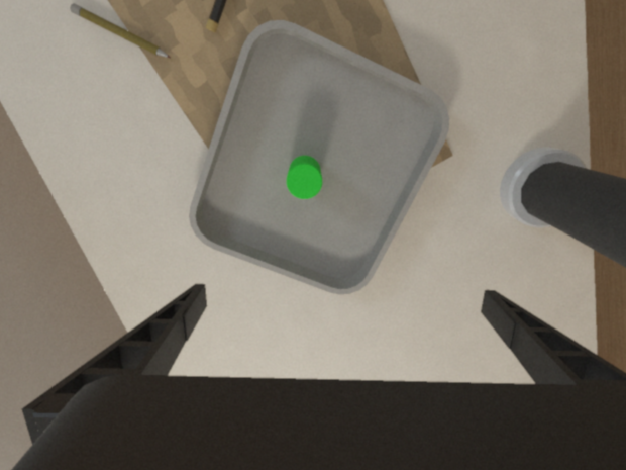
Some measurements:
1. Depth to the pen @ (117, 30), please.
14.5 in.
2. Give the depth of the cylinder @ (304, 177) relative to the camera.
14.6 in.
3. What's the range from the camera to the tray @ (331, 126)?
16.1 in.
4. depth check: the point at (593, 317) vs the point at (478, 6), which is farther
The point at (593, 317).
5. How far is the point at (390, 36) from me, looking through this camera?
15.0 in.
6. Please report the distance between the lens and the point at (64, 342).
27.3 in.
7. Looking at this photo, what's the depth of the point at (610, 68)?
23.0 in.
